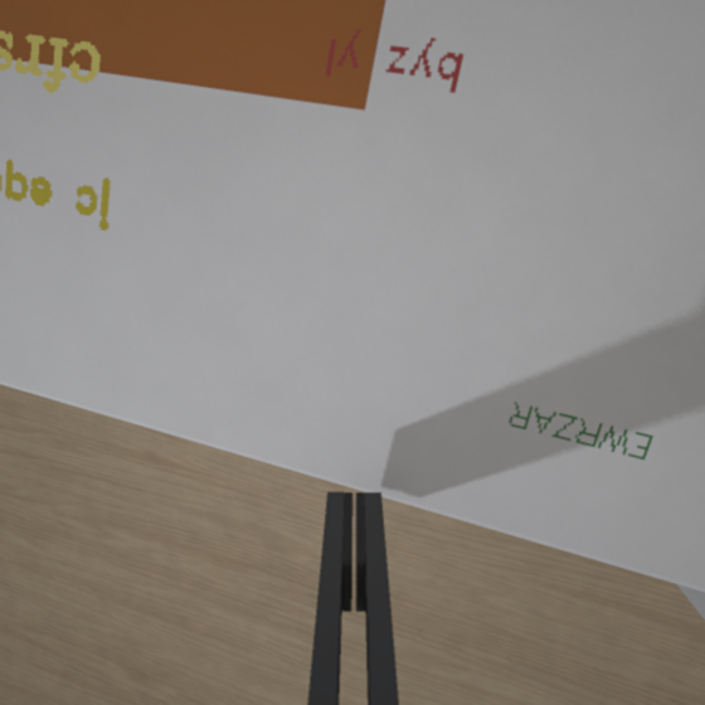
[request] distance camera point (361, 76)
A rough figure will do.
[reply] 9 centimeters
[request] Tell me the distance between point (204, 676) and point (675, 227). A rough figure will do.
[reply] 152 centimeters
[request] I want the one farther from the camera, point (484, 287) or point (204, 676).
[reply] point (204, 676)
